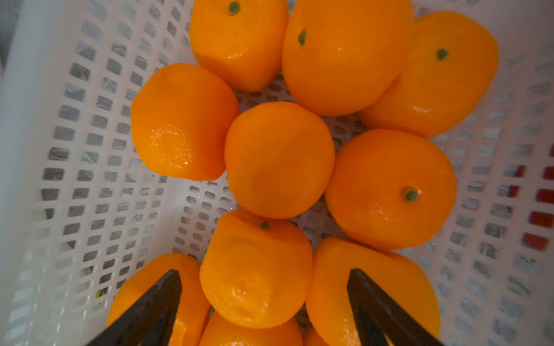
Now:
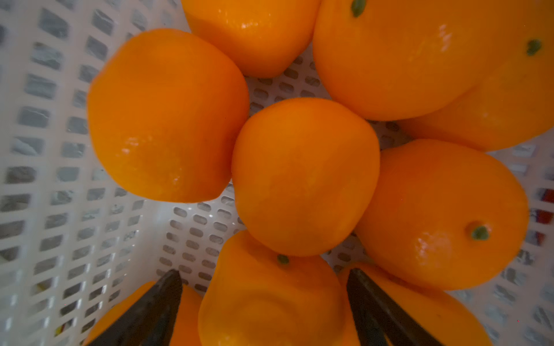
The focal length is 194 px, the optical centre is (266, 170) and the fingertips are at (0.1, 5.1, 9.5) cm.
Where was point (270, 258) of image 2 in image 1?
[254, 223]
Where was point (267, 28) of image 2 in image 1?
[245, 57]
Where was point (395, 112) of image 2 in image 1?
[338, 108]
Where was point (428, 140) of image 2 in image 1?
[377, 129]
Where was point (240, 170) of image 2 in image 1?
[228, 155]
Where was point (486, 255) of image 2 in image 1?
[419, 213]
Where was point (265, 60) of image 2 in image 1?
[248, 79]
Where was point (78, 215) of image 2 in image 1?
[118, 192]
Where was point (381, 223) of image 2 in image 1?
[338, 194]
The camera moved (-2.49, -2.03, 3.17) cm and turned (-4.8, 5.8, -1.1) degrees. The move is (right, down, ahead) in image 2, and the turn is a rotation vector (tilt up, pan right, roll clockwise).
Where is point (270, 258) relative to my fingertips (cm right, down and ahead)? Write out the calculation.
Same point in image 1: (254, 223)
Lens distortion: small
Corrected for the turn = (254, 223) rotated by (4.8, -5.8, 1.1) degrees = (234, 206)
Parallax in y = 206 - 258 = -52 px
Pixels from centre = 206 - 170 = 36 px
Depth = (focal length * move down - pixels from centre * move ahead) / parallax = (194 * (-2.03) - 36 * 3.17) / (-52) = (-393.82 - 114.12) / (-52) = -507.94 / (-52) = 9.8 cm
Right of the camera ~ 0.2 cm
Down from the camera ~ 4.2 cm
From the fingertips = (right, down, depth) - fingertips = (0.2, 4.2, 9.8) - (0.1, 5.1, 9.5) = (0.1, -0.9, 0.3) cm
Would the fingertips close on that exact spot? maybe
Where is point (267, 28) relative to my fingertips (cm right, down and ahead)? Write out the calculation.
Same point in image 1: (245, 57)
Lens distortion: small
Corrected for the turn = (245, 57) rotated by (4.8, -5.8, 1.1) degrees = (226, 31)
Parallax in x = 226 - 267 = -41 px
Pixels from centre = 226 - 266 = -40 px
Depth = (focal length * move right - pixels from centre * move ahead) / parallax = (194 * (-2.49) - (-40) * 3.17) / (-41) = (-483.06 - (-126.8)) / (-41) = -356.26 / (-41) = 8.7 cm
Right of the camera ~ 0.1 cm
Down from the camera ~ -6.0 cm
From the fingertips = (right, down, depth) - fingertips = (0.1, -6.0, 8.7) - (0.1, 5.1, 9.5) = (0.0, -11.1, -0.8) cm
Would the fingertips close on that exact spot? no
